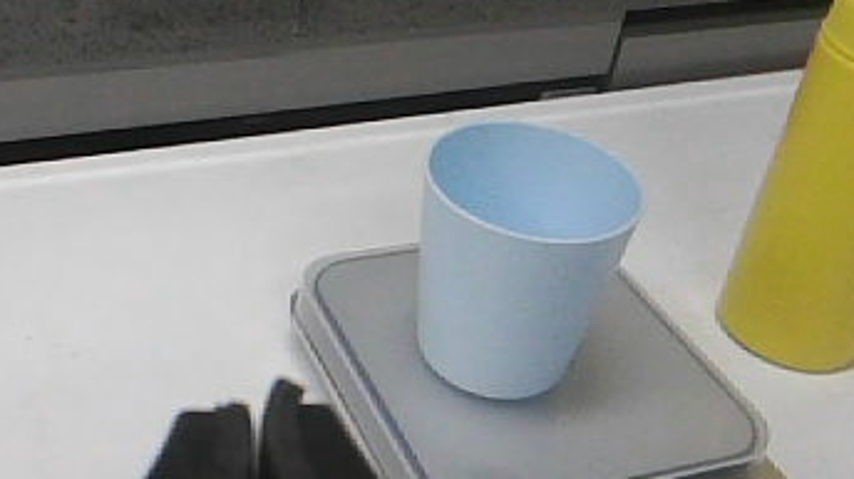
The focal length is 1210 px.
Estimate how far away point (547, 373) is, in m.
0.444
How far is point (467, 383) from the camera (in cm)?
44.8
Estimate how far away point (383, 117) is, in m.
0.702
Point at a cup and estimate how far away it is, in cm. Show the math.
Location: (530, 209)
Opposite edges: (448, 380), (559, 131)
Span in pixels = √((559 − 448)² + (380 − 131)²) = 273 px
Actual span ≈ 10.0 cm
Distance from the camera = focal length × actual span ÷ span in pixels = 1210 × 10.0 ÷ 273 = 44.3 cm
